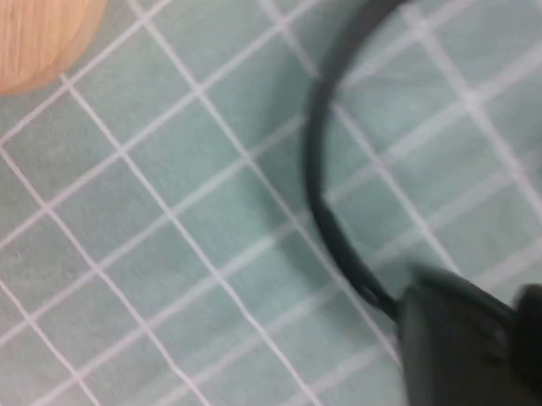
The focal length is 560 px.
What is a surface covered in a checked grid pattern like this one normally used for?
It looks like a tablecloth or similar cloth, which is normally used to cover and protect a table.
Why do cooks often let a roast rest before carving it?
Resting lets the juices settle back into the meat, so less runs out when it is cut.
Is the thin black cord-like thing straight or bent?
It is bent into a curve.
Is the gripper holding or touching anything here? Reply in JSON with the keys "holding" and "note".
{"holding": "unclear", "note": "A curved black cord-like item meets the dark shape at the lower right, but it is too blurry to tell whether it is gripped."}
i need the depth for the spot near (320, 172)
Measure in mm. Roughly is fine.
259
